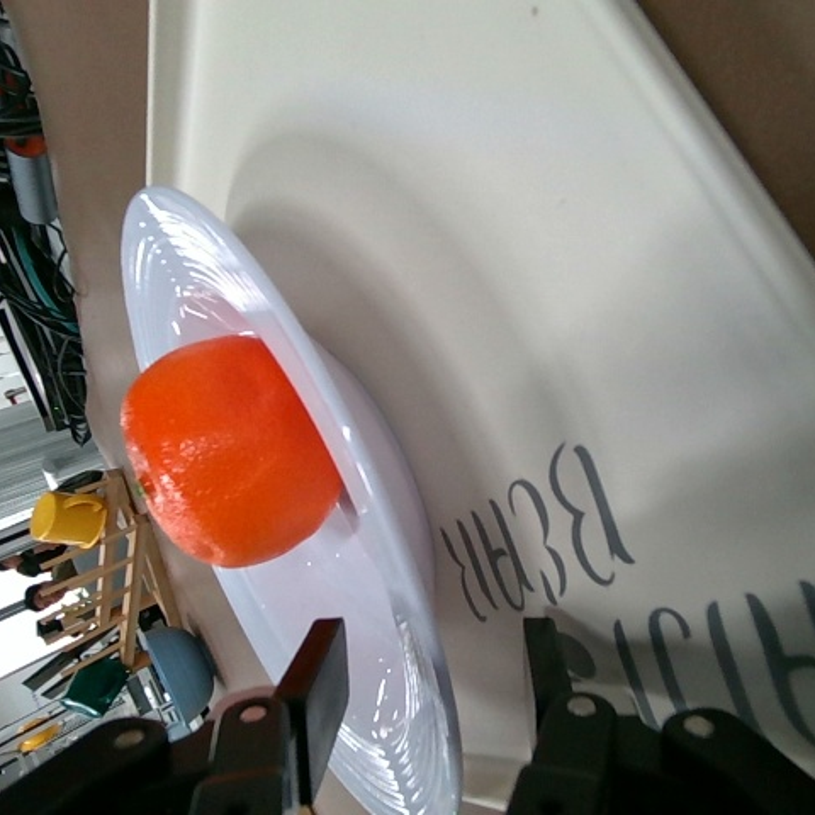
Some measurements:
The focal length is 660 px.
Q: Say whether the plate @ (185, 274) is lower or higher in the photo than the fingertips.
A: Higher
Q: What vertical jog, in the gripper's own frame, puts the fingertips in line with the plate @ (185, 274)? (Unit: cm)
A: Up by 9.7cm
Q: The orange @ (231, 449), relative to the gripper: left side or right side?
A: Left
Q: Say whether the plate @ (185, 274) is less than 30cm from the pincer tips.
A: Yes
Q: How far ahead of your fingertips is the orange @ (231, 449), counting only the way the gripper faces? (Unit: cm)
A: About 3.5cm
